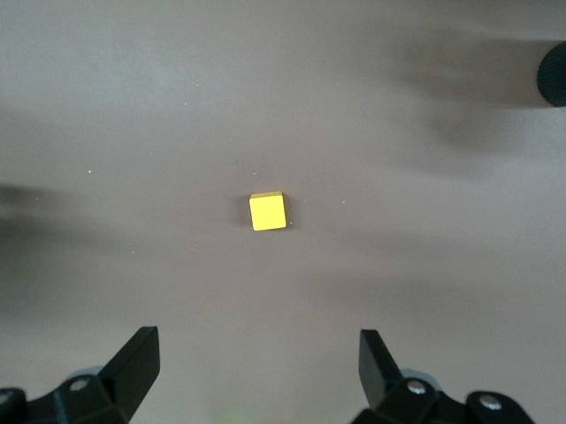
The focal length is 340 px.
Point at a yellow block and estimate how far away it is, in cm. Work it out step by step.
Pixel: (266, 205)
Edges: (265, 193), (270, 229)
Size in pixels = sqrt((270 - 265)^2 + (229 - 193)^2) = 36 px
Real size ≈ 5.4 cm
Distance = focal length * real size / size in pixels = 340 * 5.4 / 36 = 51.0 cm
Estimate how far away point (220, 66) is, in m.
0.512
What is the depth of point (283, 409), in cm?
64.5
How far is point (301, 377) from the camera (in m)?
0.630
